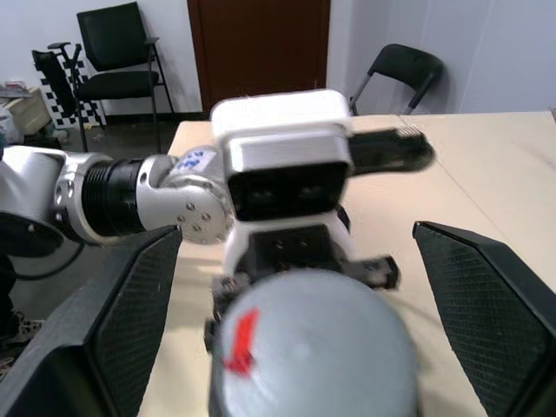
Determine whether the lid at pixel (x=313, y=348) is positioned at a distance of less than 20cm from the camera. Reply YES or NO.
YES.

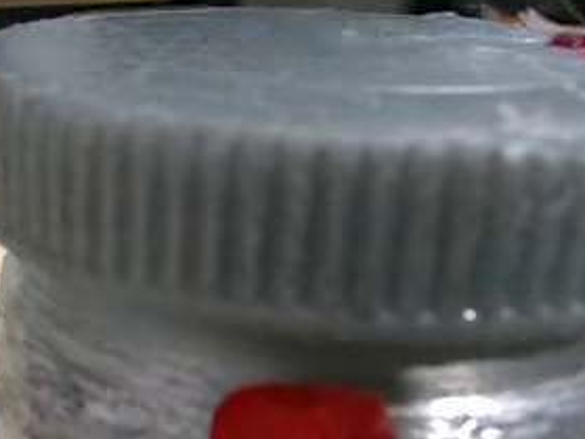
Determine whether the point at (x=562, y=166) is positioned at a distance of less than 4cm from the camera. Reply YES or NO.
NO.

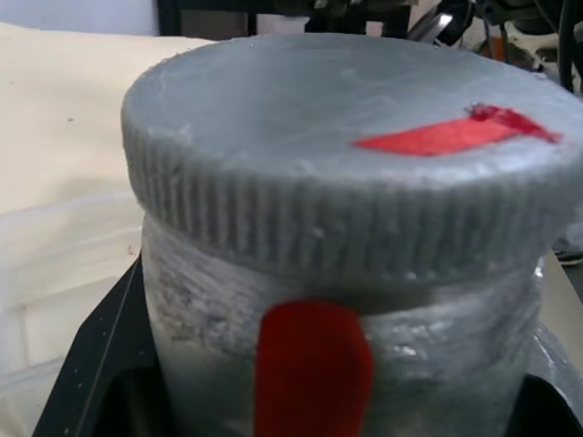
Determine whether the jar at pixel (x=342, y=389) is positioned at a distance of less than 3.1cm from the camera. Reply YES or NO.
NO.

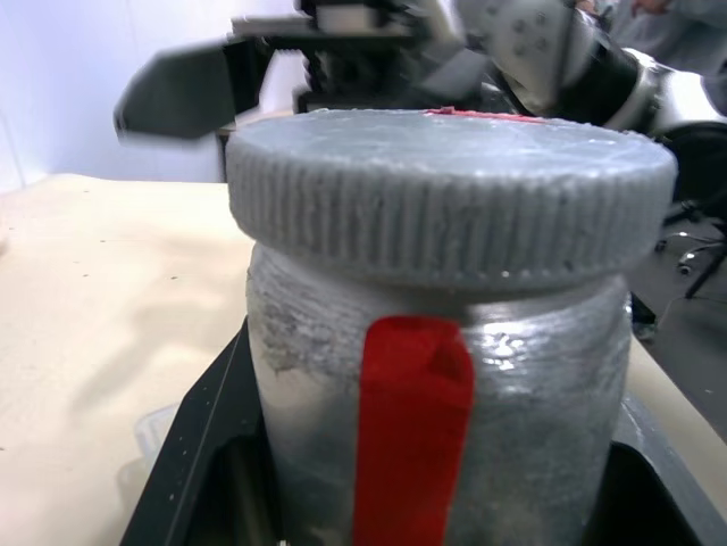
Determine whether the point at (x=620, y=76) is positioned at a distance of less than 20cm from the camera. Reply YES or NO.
NO.

